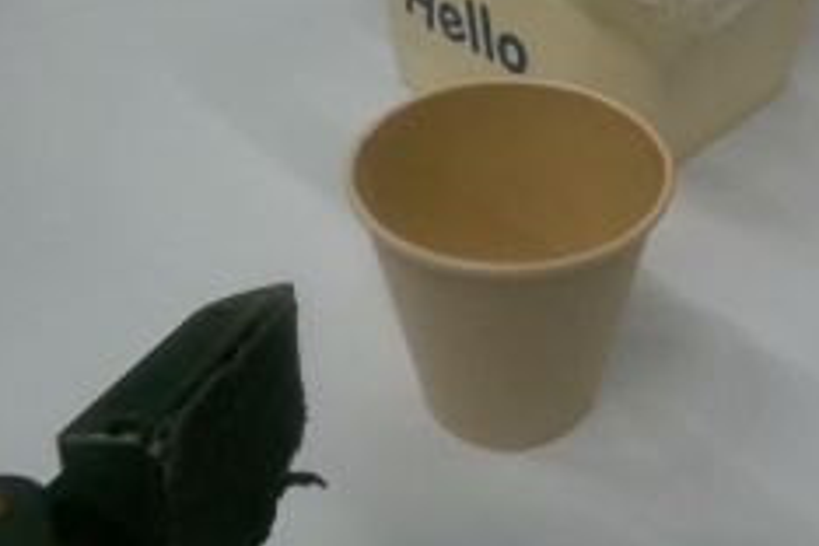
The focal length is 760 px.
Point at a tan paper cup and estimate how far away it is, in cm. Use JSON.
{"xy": [512, 173], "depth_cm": 21.5}
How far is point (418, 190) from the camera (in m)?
0.206
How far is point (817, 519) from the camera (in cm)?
20.3
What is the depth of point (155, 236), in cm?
28.1
